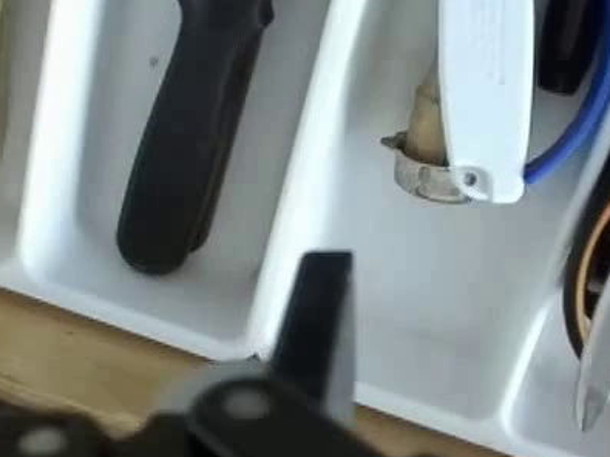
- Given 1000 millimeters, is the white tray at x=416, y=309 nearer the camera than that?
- Yep
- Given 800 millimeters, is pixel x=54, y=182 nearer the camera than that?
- Yep
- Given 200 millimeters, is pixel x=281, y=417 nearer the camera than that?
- Yep
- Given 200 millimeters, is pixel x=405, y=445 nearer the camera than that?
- Nope
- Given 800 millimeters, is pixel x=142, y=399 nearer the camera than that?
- Yep
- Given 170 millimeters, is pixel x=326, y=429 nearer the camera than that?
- Yep
